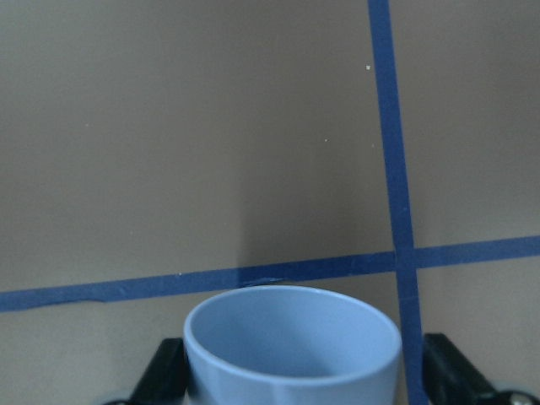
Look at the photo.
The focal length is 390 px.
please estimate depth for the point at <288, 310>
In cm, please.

About 17.2 cm

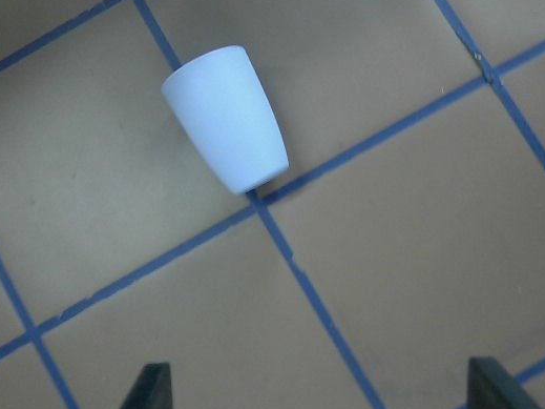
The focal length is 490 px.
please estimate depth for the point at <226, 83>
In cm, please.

About 40.4 cm

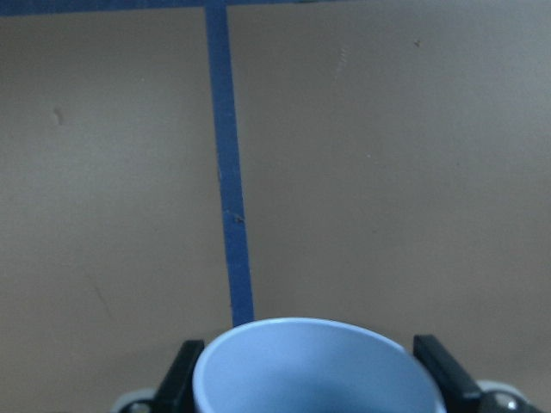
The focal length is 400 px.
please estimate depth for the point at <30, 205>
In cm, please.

About 17.4 cm

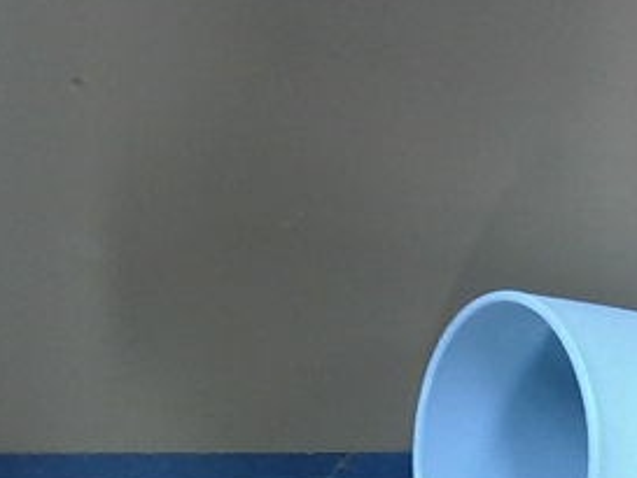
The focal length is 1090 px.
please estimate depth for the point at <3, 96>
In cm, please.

About 24.8 cm

